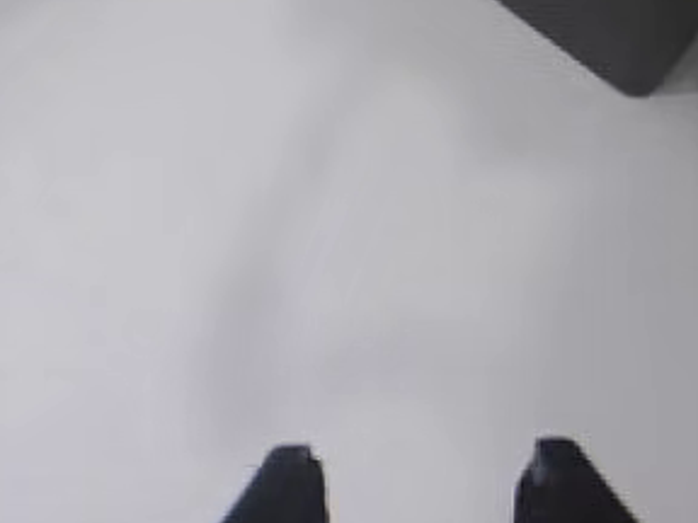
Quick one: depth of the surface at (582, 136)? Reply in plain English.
Approximately 25.3 cm.
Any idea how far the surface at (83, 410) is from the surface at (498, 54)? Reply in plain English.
Around 12.1 cm.
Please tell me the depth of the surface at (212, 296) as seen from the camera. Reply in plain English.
The surface at (212, 296) sits about 26.6 cm away.
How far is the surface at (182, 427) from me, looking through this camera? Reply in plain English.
26.6 cm.
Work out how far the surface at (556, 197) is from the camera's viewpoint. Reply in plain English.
It's roughly 25.3 cm from the lens.
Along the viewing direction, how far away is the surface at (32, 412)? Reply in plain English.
Somewhere near 27.3 cm.
